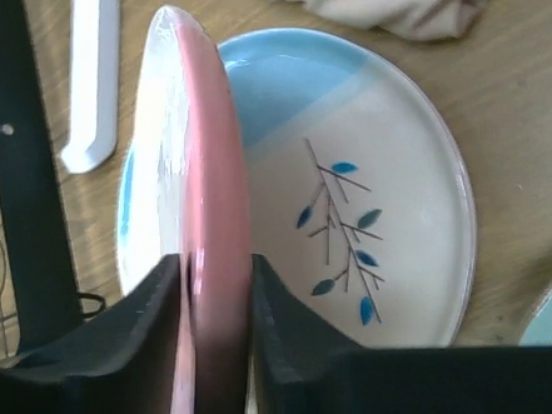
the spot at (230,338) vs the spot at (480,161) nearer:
spot at (230,338)
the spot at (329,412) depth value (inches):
1.6
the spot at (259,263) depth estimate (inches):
5.3
